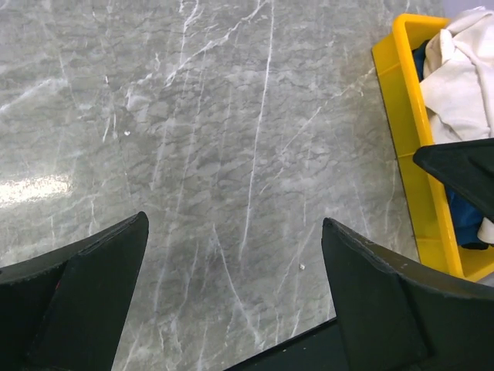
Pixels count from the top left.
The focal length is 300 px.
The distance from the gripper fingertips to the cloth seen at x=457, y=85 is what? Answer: 0.405 meters
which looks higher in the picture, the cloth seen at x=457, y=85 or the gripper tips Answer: The cloth seen at x=457, y=85
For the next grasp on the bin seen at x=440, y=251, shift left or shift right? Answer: Right
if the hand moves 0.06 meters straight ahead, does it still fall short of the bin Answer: Yes
